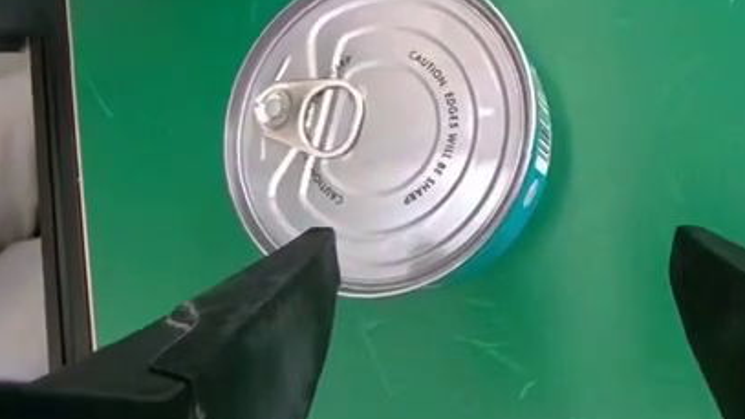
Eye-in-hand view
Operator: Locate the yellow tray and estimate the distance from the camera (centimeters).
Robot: I don't see a yellow tray.
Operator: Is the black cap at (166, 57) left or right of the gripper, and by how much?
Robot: I can't see the black cap here.
